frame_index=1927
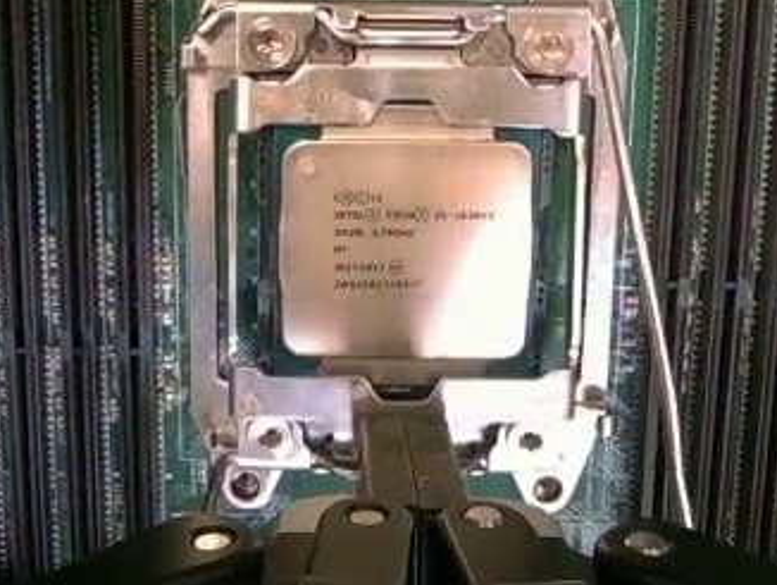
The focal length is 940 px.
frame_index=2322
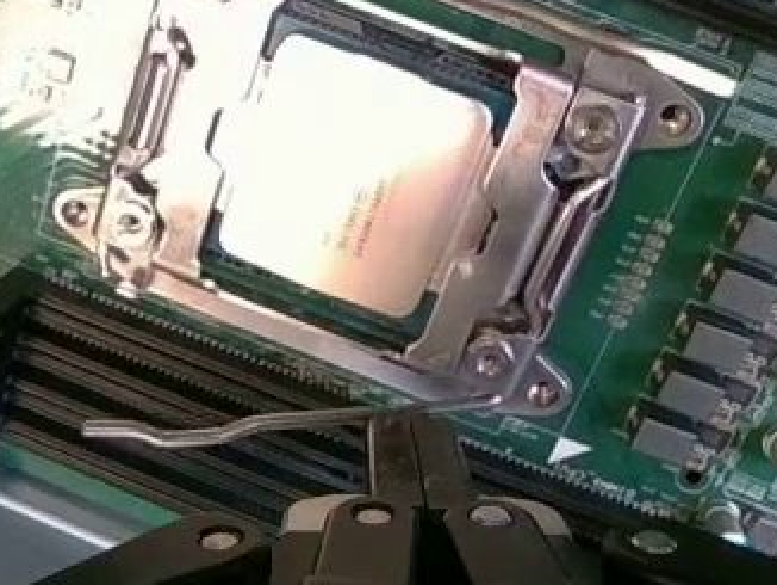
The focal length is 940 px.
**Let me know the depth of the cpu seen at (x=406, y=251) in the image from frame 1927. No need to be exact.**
roughly 16 cm

